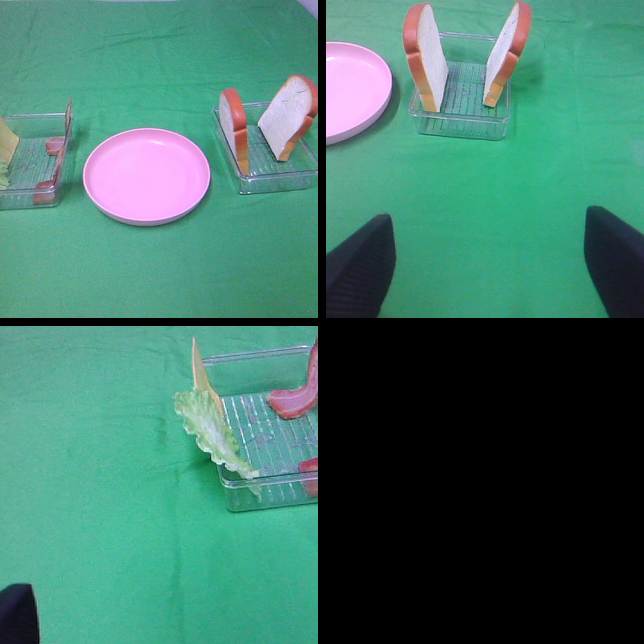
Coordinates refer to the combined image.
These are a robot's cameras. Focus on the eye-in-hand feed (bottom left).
Q: Please report the left/right offset of the tray at (x=284, y=486) from the gripper. Report lengths in cm. A rough figure will do.
A: 9 cm to the right, approximately.
Q: how far r the fingers from the lettuce at (x=208, y=434)
Report lengths in cm. A rough figure will do.
A: I estimate 31 cm.
Q: Going 20 cm along the direction the fingers point: short of the tray at (x=284, y=486) still?
A: Yes.
